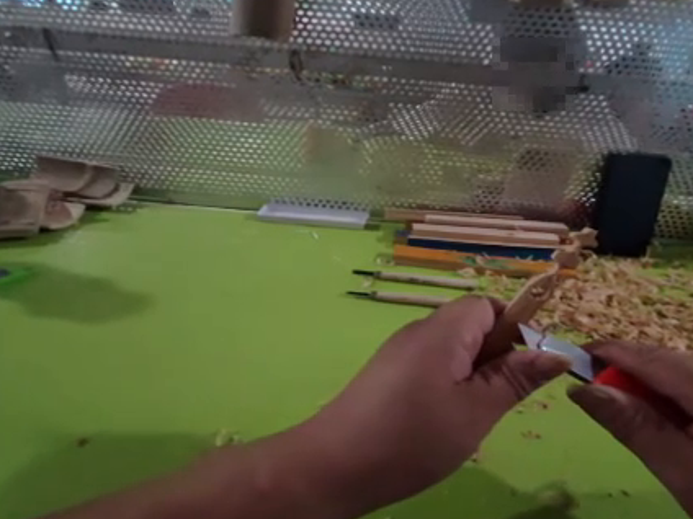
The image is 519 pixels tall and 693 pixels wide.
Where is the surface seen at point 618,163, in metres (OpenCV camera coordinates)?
(0.342, -0.159, 0.607)

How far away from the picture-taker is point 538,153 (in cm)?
64.9

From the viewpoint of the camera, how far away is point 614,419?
0.741 feet

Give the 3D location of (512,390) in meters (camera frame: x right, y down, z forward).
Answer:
(0.073, 0.075, 0.229)

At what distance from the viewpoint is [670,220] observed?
2.395 feet

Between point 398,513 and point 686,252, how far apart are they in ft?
1.897

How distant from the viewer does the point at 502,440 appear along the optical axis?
0.357 meters

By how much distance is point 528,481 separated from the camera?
1.048 ft

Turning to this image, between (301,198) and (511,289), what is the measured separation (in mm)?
362

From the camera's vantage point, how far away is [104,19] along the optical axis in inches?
298.95

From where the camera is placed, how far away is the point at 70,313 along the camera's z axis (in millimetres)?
493

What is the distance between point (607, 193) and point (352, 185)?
396 millimetres

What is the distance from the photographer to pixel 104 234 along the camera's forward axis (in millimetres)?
668

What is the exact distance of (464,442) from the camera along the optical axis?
221mm

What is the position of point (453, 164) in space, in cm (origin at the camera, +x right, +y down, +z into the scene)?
(17.9, -21.1, 83.4)
